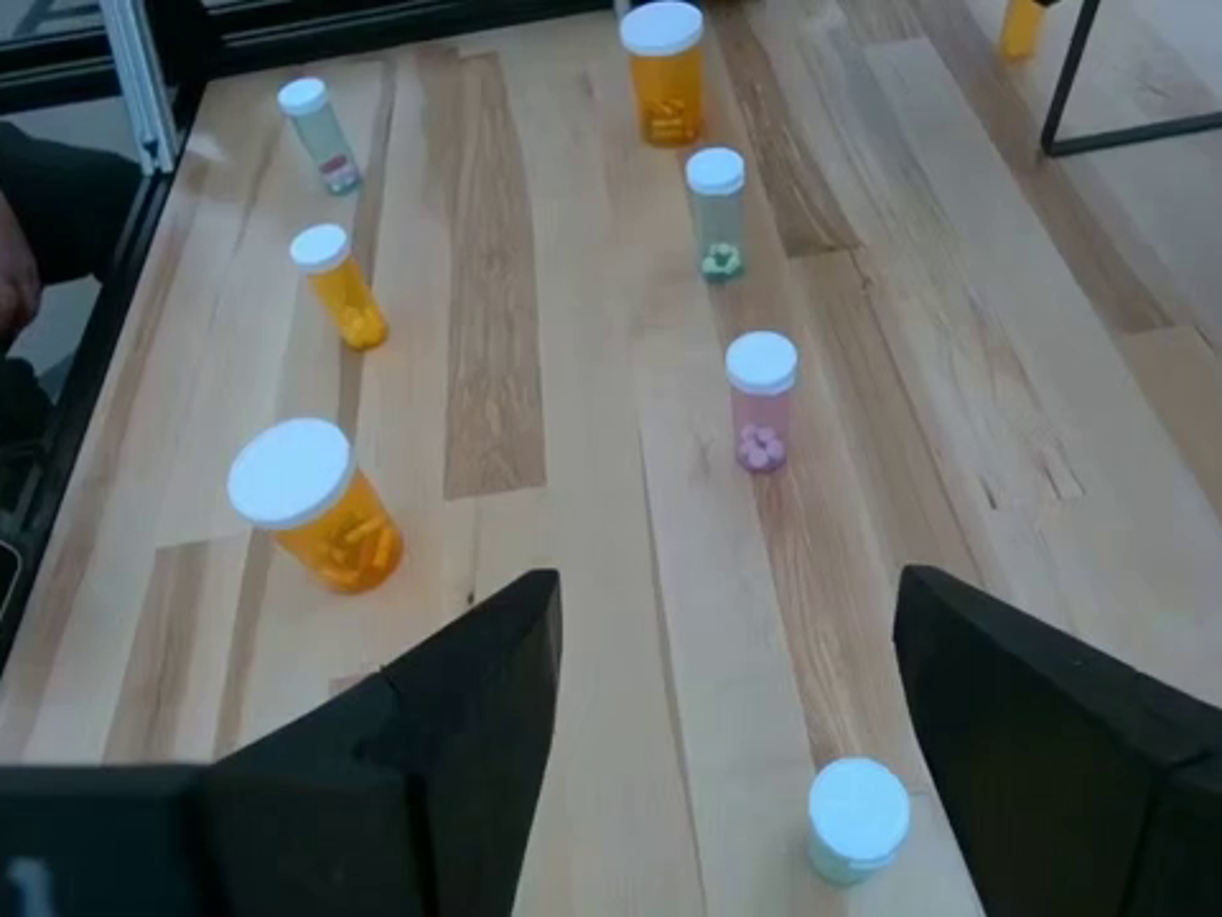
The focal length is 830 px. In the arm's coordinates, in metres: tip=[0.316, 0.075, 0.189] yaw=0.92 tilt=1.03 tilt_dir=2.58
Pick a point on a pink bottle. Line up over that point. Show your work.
Pink bottle: pixel (759, 360)
Spot straight below the gripper: (783, 900)
Error right in the image ≈ 0.009 m (measured parallel to the ground, though from here the point appears left of the landing spot)
Error up in the image ≈ 0.169 m
Image right, in the arm's axes = (cos(yaw), sin(yaw)) = (cos(0.92), sin(0.92)) = (0.606, 0.796)
Image up, in the arm's axes = (-sin(yaw), cos(yaw)) = (-0.796, 0.606)
Move = error right × image right + error up × image up = 0.009 × (0.606, 0.796) + 0.169 × (-0.796, 0.606) = (-0.129, 0.110) m
New position = tip + move = (0.316, 0.075) + (-0.129, 0.110) = (0.187, 0.185) m
Distance to move = √((-0.129)² + 0.110²) = 0.170 m
Lined up already (within 0.02 m)? 0.170 ≥ 0.02, so no
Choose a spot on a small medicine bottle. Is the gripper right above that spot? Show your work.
Small medicine bottle: pixel (301, 492)
Spot straight below the gripper: (783, 900)
Error right in the image ≈ -0.156 m
Error up in the image ≈ 0.120 m
Image right, in the arm's axes = (cos(yaw), sin(yaw)) = (cos(0.92), sin(0.92)) = (0.606, 0.796)
Image up, in the arm's axes = (-sin(yaw), cos(yaw)) = (-0.796, 0.606)
Move = error right × image right + error up × image up = -0.156 × (0.606, 0.796) + 0.120 × (-0.796, 0.606) = (-0.190, -0.051) m
New position = tip + move = (0.316, 0.075) + (-0.190, -0.051) = (0.126, 0.024) m
Distance to move = √((-0.190)² + (-0.051)²) = 0.197 m
Lined up (within 0.02 m)? 0.197 ≥ 0.02, so no
